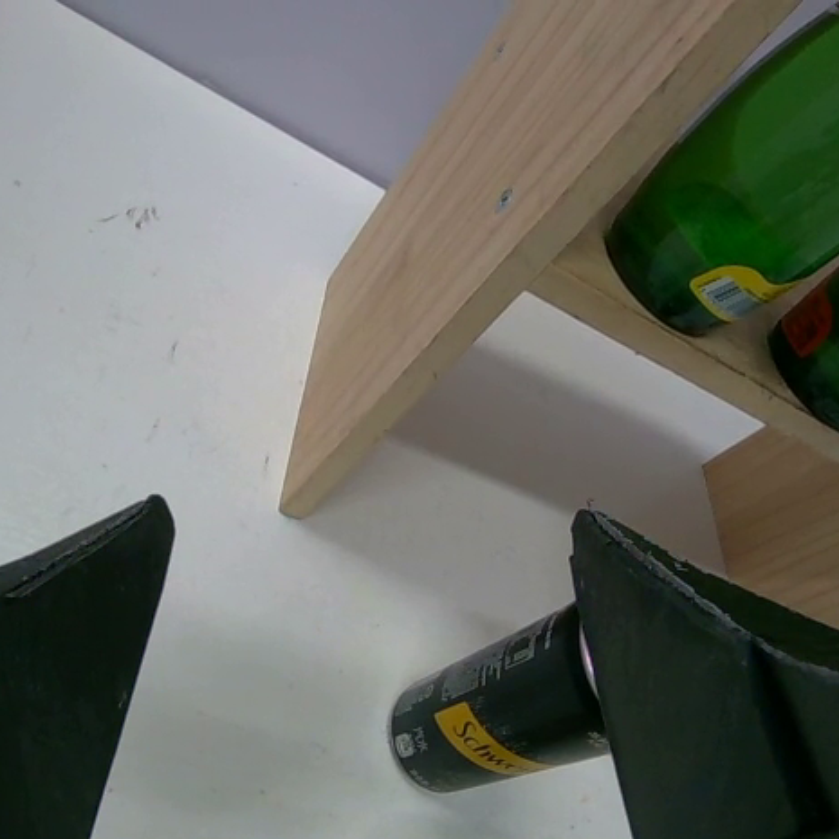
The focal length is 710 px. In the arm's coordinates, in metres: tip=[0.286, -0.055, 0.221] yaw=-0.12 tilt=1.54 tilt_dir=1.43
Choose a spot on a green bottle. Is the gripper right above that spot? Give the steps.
Green bottle: pixel (834, 127)
Spot straight below the gripper: (127, 741)
Error right in the image ≈ 0.105 m
Error up in the image ≈ 0.123 m
Image right, in the arm's axes = (cos(yaw), sin(yaw)) = (cos(-0.12), sin(-0.12)) = (0.993, -0.120)
Image up, in the arm's axes = (-sin(yaw), cos(yaw)) = (0.120, 0.993)
Move = error right × image right + error up × image up = 0.105 × (0.993, -0.120) + 0.123 × (0.120, 0.993) = (0.119, 0.110) m
Target = tip + move = (0.286, -0.055) + (0.119, 0.110) = (0.405, 0.055) m
Length of the move = √(0.119² + 0.110²) = 0.162 m
Lined up (within 0.02 m)? 0.162 ≥ 0.02, so no
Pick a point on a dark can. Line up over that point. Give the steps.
Dark can: pixel (513, 711)
Spot straight below the gripper: (127, 741)
Error right in the image ≈ 0.125 m
Error up in the image ≈ 0.008 m
Image right, in the arm's axes = (cos(yaw), sin(yaw)) = (cos(-0.12), sin(-0.12)) = (0.993, -0.120)
Image up, in the arm's axes = (-sin(yaw), cos(yaw)) = (0.120, 0.993)
Move = error right × image right + error up × image up = 0.125 × (0.993, -0.120) + 0.008 × (0.120, 0.993) = (0.125, -0.007) m
Target = tip + move = (0.286, -0.055) + (0.125, -0.007) = (0.411, -0.062) m
Length of the move = √(0.125² + (-0.007)²) = 0.125 m
Lined up already (within 0.02 m)? 0.125 ≥ 0.02, so no
